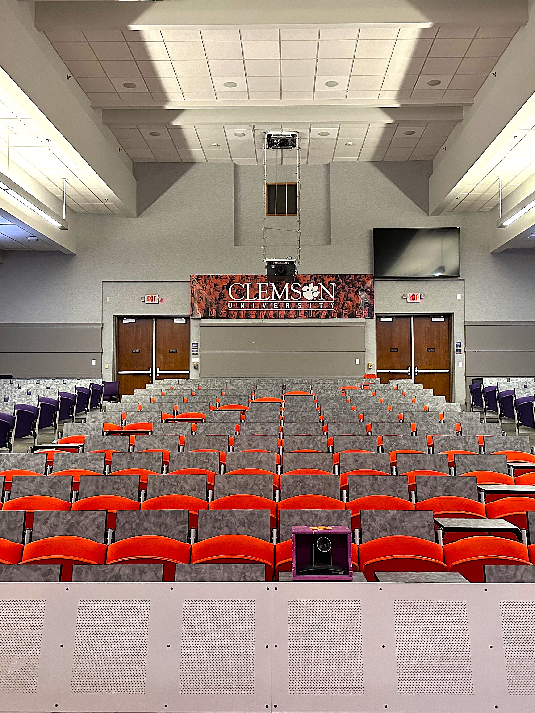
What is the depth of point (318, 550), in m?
3.34
